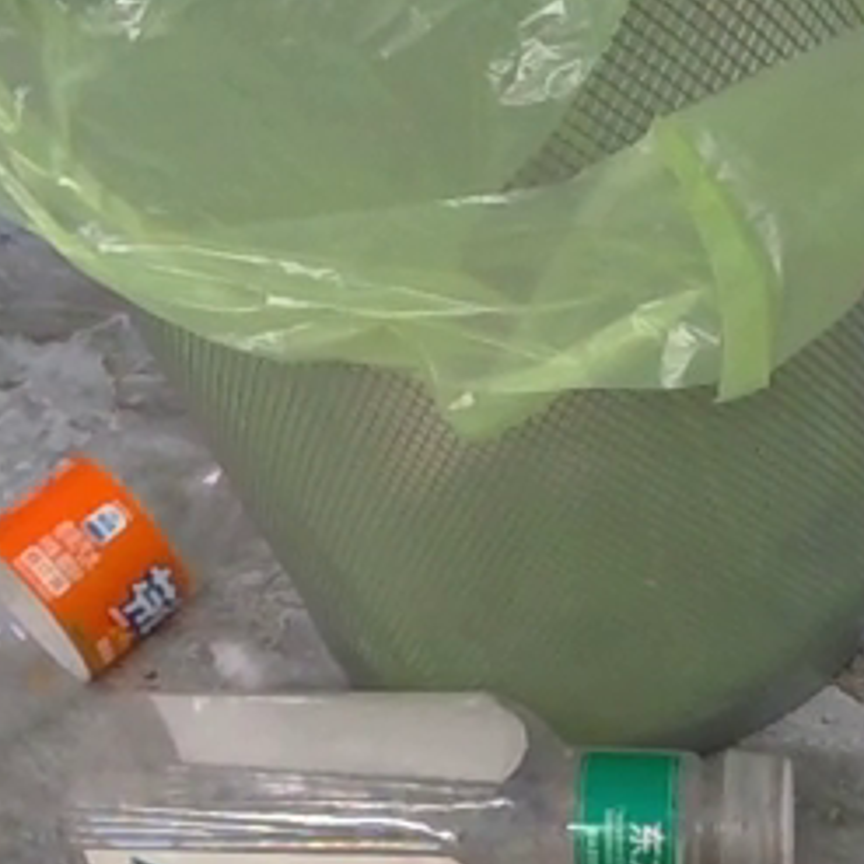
If a card slides sideways across the lens and the green-label bottle at pixel (456, 830) is still visible after the orange-label bottle at pixel (78, 564) is hidden, which side did the card come from, left or right? Answer in JSON. -> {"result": "left"}
If an object sitting exactly at the photo's centre swapped places with the orange-label bottle at pixel (78, 564), which way would that object move, left or right? Answer in JSON. -> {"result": "left"}
